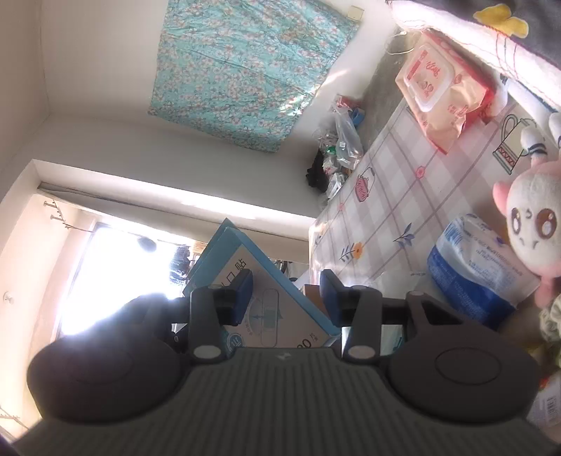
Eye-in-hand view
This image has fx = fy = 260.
Question: From the camera's viewpoint, is pixel (311, 30) closer in than pixel (263, 175)?
Answer: Yes.

Question: Determine the distance from pixel (149, 12) to pixel (127, 282). Don't use digits.
Answer: Two hundred seventy-seven centimetres.

Question: Report the depth value at pixel (222, 72). Don't use digits.
Answer: One hundred fifty-eight centimetres.

Question: Determine whether pixel (355, 78) is positioned farther from the camera than pixel (127, 282).
Answer: No.

Question: Compare the depth of pixel (277, 145) and pixel (149, 12). Which is farther?
Answer: Pixel (277, 145).

Question: How far are pixel (222, 72) and pixel (277, 145) from each other? Don't use digits.
Answer: Seventy-three centimetres.

Question: Find the distance between pixel (355, 78) and pixel (263, 175). Don't use digits.
Answer: Ninety-nine centimetres.

